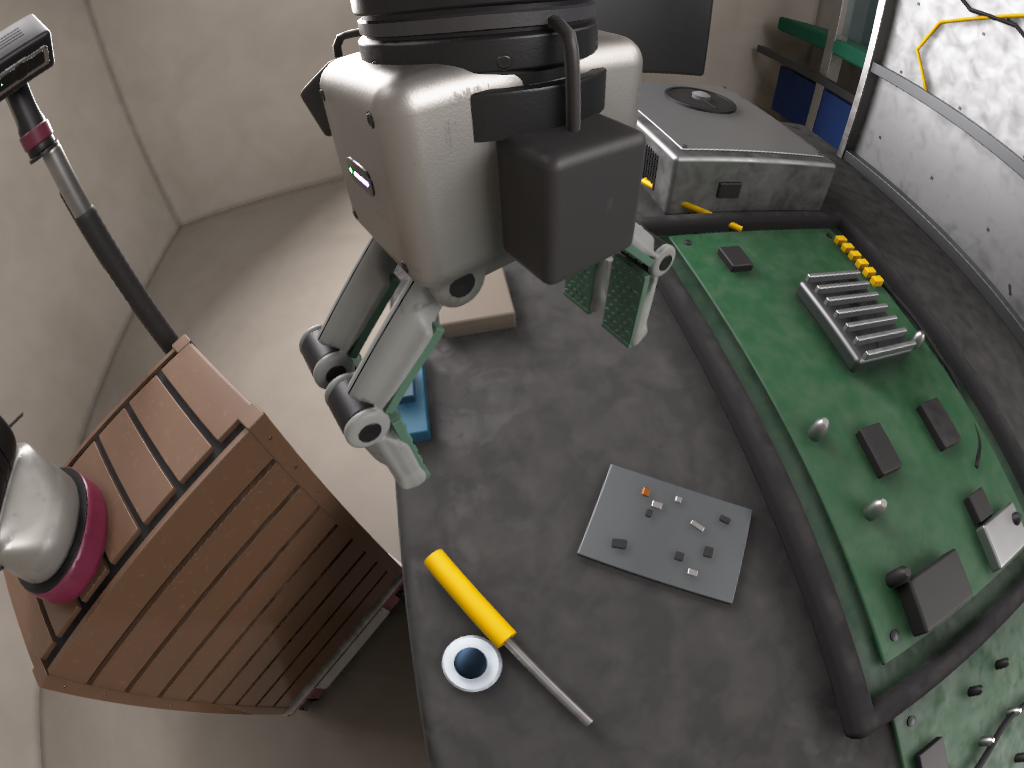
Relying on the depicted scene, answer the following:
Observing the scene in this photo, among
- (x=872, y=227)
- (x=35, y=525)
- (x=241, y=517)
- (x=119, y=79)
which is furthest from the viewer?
(x=119, y=79)

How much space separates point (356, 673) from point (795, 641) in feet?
3.498

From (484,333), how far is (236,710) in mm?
891

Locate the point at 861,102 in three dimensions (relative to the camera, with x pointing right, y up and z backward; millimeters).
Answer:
(1154, 929, -1024)

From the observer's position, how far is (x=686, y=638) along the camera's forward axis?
448 mm

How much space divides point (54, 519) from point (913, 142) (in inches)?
80.61

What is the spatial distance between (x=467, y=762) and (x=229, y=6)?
3.078 m

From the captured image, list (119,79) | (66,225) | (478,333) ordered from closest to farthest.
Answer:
(478,333), (66,225), (119,79)

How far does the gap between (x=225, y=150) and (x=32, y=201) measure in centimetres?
130.6

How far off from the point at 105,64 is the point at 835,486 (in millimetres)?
3587

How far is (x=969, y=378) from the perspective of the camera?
593 mm

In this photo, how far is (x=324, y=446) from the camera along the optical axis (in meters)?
1.456

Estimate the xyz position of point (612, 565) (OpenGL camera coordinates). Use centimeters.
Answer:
(11.7, -21.1, -50.3)

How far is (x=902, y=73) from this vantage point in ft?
2.736

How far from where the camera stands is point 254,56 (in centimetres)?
185.5

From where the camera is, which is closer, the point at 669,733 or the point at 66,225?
the point at 669,733

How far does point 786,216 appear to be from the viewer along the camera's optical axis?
875mm

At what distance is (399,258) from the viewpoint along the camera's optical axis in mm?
119

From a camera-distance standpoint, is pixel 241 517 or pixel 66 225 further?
pixel 66 225

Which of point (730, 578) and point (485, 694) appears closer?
point (485, 694)

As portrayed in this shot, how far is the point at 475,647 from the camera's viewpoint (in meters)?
0.449

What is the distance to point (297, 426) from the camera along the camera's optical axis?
4.948 feet

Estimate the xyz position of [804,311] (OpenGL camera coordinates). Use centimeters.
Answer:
(52.9, 13.1, -71.8)
